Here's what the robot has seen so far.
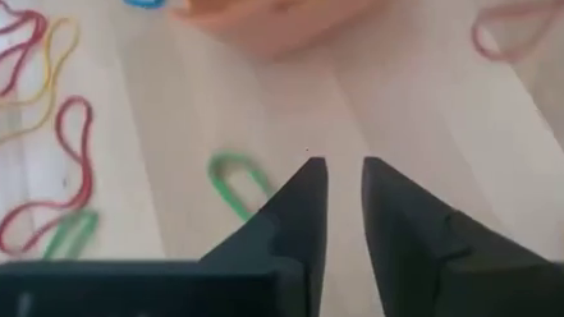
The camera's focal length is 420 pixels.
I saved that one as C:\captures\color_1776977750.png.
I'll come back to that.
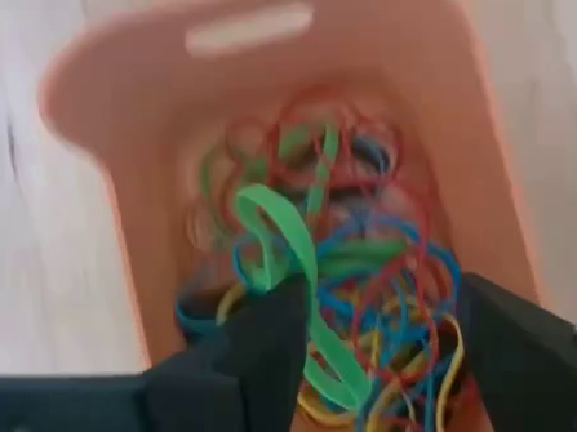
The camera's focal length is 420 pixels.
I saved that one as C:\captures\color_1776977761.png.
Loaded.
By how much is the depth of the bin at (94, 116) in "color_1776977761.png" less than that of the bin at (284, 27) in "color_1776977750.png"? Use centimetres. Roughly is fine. 8 cm
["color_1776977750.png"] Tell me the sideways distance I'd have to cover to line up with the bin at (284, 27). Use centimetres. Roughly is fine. Left by 2 cm
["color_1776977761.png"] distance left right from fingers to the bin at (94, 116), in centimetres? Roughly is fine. Left by 10 cm
